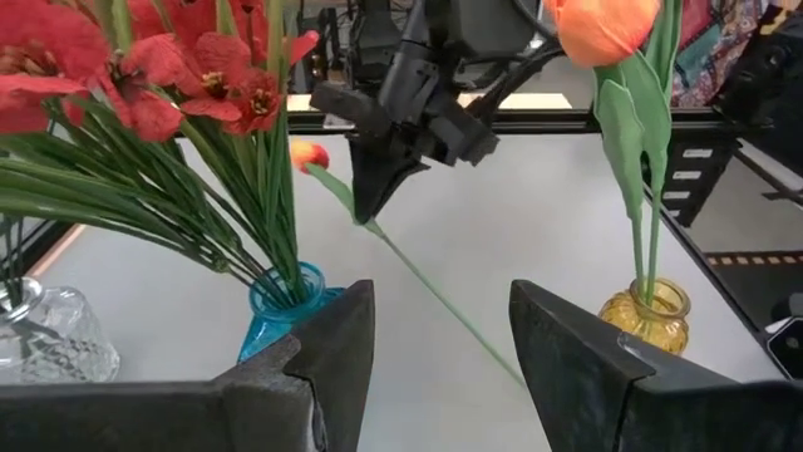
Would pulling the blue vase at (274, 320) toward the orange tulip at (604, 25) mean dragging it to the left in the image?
no
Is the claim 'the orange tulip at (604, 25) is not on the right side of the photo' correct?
no
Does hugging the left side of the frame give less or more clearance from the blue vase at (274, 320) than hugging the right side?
less
